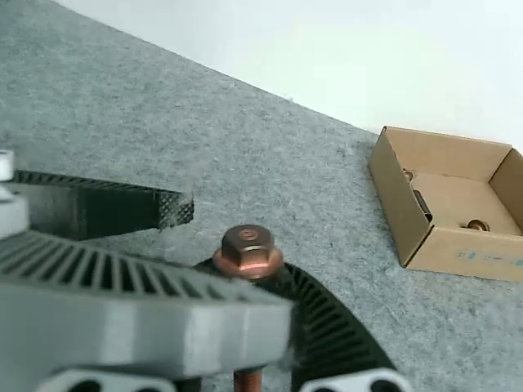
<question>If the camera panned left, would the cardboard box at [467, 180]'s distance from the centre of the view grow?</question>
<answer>Yes</answer>
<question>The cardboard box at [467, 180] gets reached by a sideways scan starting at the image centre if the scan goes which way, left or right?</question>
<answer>Right</answer>
